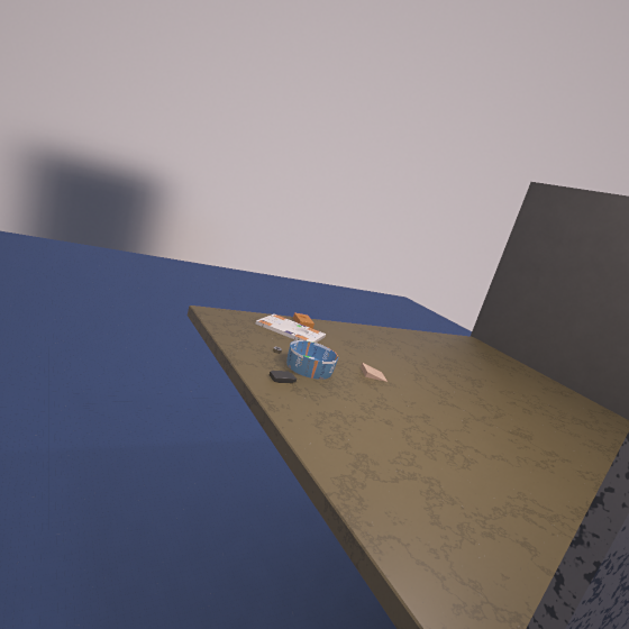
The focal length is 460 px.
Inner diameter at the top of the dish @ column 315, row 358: 10.0cm
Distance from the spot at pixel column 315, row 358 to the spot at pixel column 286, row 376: 14.9cm
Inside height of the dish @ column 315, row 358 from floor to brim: 3.2cm
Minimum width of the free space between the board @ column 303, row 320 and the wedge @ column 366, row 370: 22.5cm
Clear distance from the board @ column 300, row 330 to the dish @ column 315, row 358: 9.0cm
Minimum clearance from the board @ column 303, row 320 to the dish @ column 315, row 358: 21.8cm
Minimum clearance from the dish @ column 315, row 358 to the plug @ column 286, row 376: 2.7cm
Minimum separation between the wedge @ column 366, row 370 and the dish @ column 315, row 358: 8.1cm
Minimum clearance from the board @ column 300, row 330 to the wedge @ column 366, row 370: 13.0cm
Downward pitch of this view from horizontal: 15°
